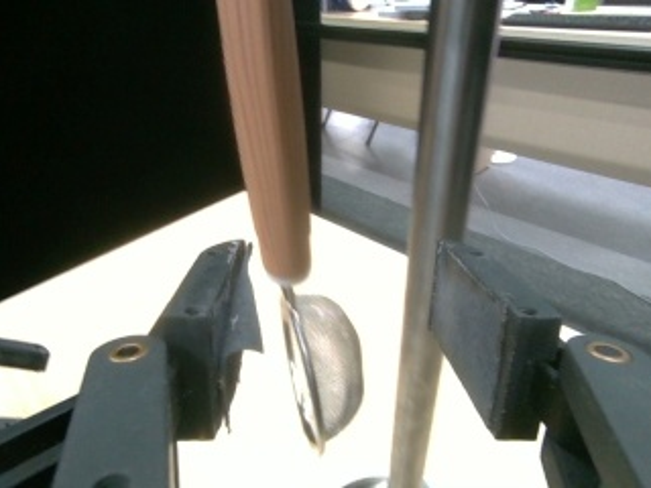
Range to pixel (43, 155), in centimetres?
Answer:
118.7 cm or so.
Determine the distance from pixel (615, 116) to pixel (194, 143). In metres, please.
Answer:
They're about 1.338 m apart.
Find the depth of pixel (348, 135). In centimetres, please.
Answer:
Estimated at 292.4 cm.
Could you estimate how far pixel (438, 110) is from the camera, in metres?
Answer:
Approximately 0.128 m.
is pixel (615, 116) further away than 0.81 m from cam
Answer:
Yes.
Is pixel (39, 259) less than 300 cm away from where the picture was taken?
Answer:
Yes.
